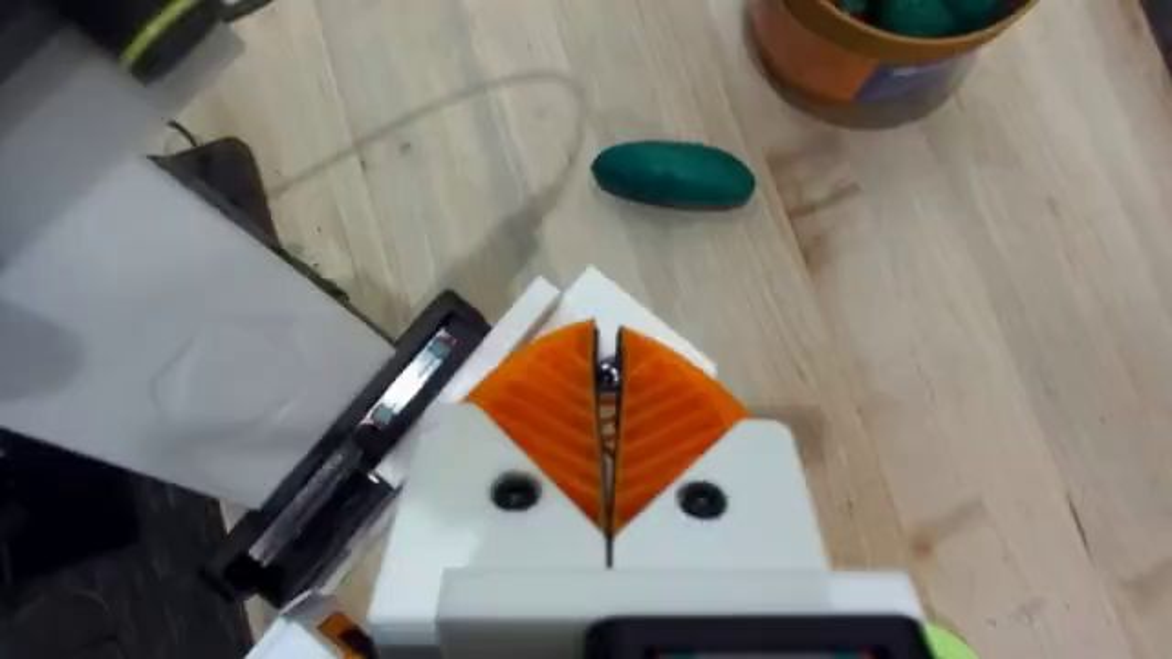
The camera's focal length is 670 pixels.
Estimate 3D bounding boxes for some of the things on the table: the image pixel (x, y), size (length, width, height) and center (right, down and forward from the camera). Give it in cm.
- dark green oval object: [693, 176], [9.1, 3.4, 3.0], [4.9, -8.6, 38.5] cm

